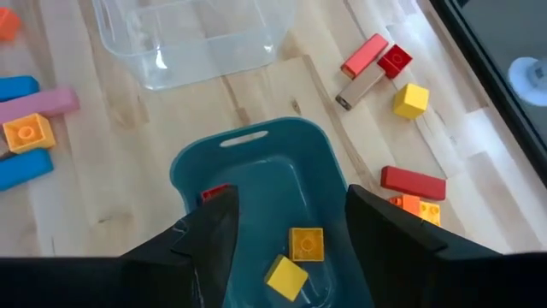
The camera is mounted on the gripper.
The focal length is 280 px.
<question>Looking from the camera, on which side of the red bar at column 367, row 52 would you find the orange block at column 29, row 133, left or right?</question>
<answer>left</answer>
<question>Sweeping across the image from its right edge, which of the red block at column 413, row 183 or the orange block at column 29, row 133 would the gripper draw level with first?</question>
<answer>the red block</answer>
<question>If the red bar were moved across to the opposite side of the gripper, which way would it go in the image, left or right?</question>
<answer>left</answer>
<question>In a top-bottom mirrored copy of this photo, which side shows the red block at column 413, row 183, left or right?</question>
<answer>right</answer>
